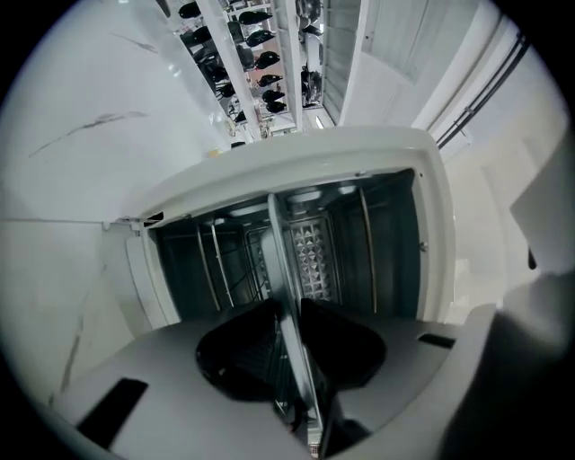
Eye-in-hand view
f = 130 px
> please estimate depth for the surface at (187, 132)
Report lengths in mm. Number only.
187
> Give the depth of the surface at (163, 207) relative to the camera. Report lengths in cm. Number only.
7.8
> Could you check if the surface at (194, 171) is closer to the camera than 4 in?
yes
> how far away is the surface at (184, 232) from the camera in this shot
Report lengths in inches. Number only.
5.4
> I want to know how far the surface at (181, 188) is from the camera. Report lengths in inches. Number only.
2.9
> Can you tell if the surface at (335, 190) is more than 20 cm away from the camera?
no
